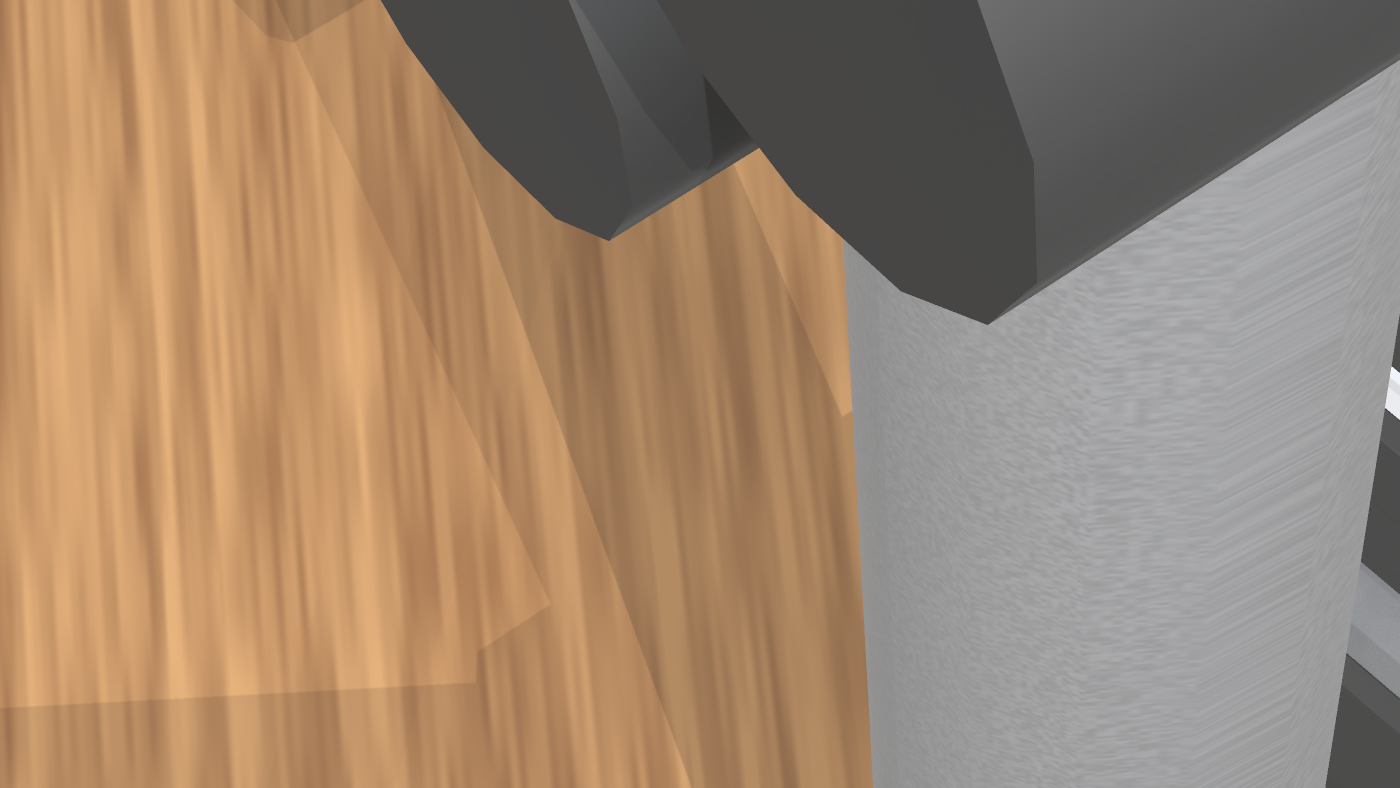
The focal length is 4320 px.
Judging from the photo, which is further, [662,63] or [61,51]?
[61,51]

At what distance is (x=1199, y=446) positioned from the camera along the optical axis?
0.487 meters

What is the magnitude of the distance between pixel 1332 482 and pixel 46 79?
20.19 inches

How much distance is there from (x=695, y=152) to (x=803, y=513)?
0.394 m

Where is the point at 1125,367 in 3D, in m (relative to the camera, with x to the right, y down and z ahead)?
(0.046, -0.003, 0.471)

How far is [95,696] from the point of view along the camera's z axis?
91.5 centimetres

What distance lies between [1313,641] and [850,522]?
0.388m

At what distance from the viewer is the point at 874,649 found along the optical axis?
0.587m

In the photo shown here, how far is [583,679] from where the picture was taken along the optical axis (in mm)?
920

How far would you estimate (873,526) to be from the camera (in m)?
0.551

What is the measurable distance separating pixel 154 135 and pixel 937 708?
1.436 feet

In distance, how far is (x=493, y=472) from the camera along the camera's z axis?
3.076 feet

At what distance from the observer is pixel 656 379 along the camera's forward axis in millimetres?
947

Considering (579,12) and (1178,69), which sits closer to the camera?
(1178,69)

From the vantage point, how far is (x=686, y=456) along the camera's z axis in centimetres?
94.1

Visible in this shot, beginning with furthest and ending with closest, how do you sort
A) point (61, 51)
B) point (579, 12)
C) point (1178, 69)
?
point (61, 51) > point (579, 12) > point (1178, 69)

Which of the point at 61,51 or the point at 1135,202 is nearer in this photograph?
the point at 1135,202

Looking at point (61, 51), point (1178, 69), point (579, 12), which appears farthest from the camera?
point (61, 51)

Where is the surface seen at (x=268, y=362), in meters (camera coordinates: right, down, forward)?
(-0.094, -0.007, 0.945)

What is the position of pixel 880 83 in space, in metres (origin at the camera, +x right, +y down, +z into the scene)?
(0.017, -0.029, 0.407)

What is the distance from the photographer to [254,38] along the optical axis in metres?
0.975

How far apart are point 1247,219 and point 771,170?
524 mm

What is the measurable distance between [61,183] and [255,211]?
44 millimetres
